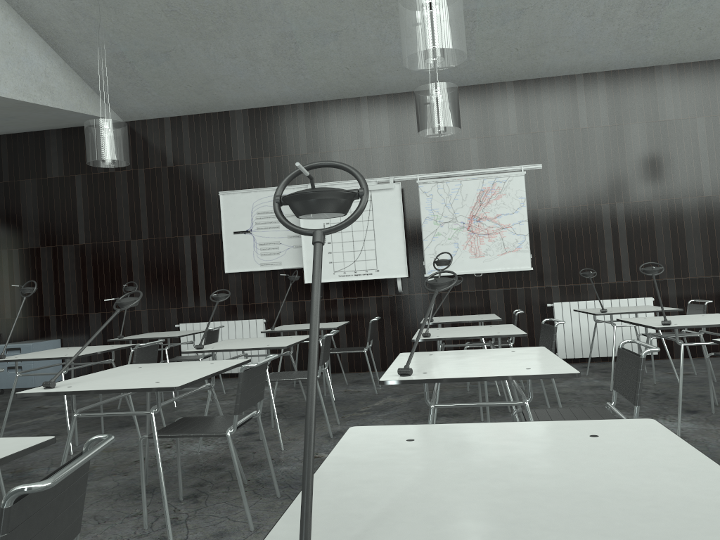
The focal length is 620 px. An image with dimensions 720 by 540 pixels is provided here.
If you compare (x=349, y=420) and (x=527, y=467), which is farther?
(x=349, y=420)

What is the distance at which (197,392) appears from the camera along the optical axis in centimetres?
654

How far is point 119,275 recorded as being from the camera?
7747 millimetres

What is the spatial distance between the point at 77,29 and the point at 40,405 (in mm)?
3809

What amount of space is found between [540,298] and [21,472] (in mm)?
5288

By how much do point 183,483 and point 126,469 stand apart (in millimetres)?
559

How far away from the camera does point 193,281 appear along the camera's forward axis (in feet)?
24.9

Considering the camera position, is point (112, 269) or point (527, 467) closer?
point (527, 467)

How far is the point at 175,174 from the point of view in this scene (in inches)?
303

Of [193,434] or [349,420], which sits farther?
[349,420]

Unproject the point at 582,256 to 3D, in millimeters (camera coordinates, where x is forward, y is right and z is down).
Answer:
(6966, 2486, -145)

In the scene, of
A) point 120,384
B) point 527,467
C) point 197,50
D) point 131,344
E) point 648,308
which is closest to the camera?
point 527,467

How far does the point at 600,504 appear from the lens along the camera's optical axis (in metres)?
0.91

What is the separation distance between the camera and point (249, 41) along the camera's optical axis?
6464 millimetres

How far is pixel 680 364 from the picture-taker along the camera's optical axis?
146 inches

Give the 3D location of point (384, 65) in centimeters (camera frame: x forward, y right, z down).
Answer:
(689, 27, -226)

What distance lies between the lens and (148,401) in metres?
3.24

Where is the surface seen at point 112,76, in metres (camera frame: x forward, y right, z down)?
(6.97, -2.76, -2.16)

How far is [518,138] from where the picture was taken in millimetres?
7132

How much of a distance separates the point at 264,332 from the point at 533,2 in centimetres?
406

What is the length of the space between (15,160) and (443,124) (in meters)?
5.90

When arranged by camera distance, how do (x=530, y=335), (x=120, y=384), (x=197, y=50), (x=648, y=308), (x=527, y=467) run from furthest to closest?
(x=530, y=335) → (x=197, y=50) → (x=648, y=308) → (x=120, y=384) → (x=527, y=467)

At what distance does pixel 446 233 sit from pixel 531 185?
1112 mm
